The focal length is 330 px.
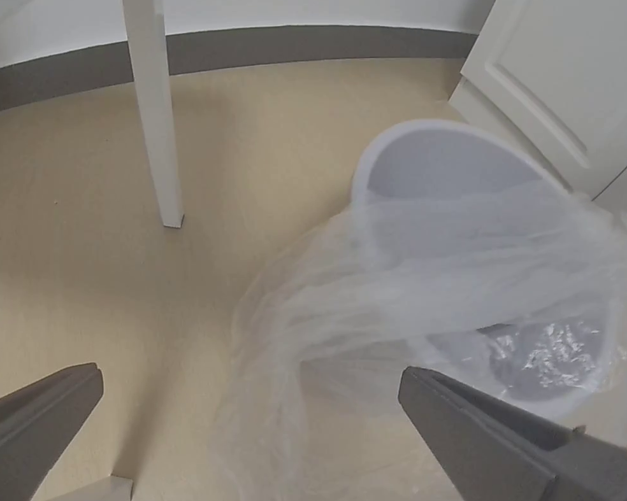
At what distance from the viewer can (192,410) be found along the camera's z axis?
0.321m

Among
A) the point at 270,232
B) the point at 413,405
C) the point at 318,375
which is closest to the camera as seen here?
the point at 413,405

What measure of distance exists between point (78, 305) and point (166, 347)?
124mm

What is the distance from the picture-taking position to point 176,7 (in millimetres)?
466

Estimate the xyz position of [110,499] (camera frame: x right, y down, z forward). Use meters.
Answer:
(-0.153, 0.213, 0.203)

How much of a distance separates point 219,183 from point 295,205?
0.396 ft

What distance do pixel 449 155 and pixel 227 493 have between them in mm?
389

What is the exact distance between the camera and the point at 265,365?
1.203ft

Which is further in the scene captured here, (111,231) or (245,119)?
(245,119)

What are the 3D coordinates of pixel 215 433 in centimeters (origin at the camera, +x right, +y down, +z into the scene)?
(-9.6, 19.6, 31.7)

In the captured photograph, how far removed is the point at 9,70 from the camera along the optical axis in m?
0.380

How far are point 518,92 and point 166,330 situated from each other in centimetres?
75.3

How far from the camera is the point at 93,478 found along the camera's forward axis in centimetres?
25.4

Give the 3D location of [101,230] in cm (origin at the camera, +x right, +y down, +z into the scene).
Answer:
(-28.5, -2.2, 38.7)

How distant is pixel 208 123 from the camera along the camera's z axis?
1.756 feet

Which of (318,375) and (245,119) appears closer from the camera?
(318,375)

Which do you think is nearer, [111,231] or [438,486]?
[438,486]

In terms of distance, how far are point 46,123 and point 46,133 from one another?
0.098ft

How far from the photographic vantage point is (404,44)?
794 mm

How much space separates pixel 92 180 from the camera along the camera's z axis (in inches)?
16.48

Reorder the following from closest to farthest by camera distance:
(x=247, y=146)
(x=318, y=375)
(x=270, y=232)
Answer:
1. (x=318, y=375)
2. (x=270, y=232)
3. (x=247, y=146)

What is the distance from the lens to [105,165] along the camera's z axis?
437 mm

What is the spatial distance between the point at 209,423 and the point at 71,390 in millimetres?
292
